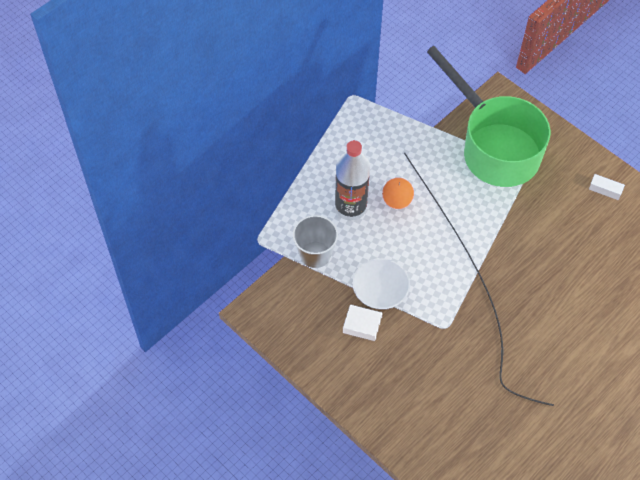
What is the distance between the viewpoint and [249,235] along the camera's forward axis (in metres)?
2.86

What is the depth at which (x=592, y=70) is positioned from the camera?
10.949 feet

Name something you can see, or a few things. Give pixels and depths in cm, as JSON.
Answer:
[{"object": "bowl", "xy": [381, 283], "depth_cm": 212.0}]

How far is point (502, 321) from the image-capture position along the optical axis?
208.5 cm

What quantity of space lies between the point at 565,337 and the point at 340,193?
0.52 metres

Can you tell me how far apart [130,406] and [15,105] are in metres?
1.07

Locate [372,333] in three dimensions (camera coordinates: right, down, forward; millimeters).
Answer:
(101, 180, 2043)

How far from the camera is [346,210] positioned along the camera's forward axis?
2.17 meters

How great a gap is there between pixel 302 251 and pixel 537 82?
59.71 inches

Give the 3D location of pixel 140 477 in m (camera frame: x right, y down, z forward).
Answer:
(-0.449, 0.595, 2.661)

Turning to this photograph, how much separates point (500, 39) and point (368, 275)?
153.8 cm

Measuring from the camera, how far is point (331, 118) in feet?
9.12

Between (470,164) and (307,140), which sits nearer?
(470,164)

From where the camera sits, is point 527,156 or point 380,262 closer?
point 380,262

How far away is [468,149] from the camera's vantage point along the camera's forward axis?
7.315ft

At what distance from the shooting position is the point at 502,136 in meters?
2.31

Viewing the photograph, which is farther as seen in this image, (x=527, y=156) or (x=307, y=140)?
(x=307, y=140)

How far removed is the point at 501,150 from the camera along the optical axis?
7.503 ft
